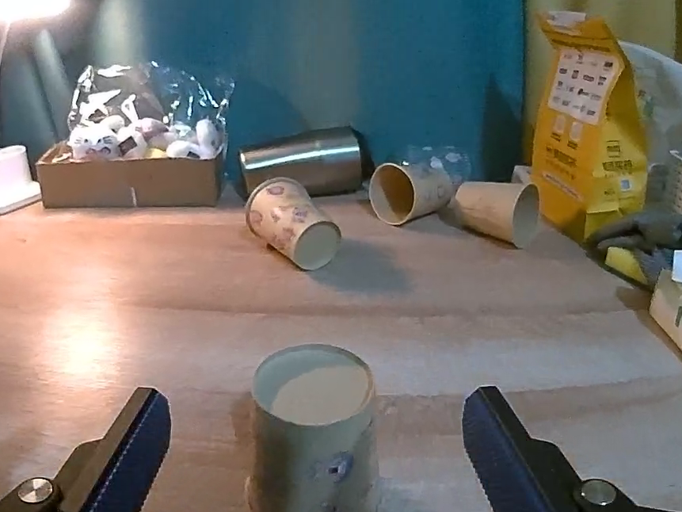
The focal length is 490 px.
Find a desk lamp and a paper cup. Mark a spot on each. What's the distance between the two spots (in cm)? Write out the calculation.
Desk lamp: pixel (4, 177), depth ≈ 59.5 cm
Paper cup: pixel (312, 489), depth ≈ 19.4 cm
Gap across the image ≈ 50.7 cm
Depth gap = 59.5 - 19.4 = 40.1 cm
Total distance = sqrt(gap across the image^2 + depth gap^2) = sqrt(50.7^2 + 40.1^2) = 64.6 cm
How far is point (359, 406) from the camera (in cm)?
19.5
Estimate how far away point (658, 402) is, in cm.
27.8
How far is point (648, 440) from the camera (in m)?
0.250
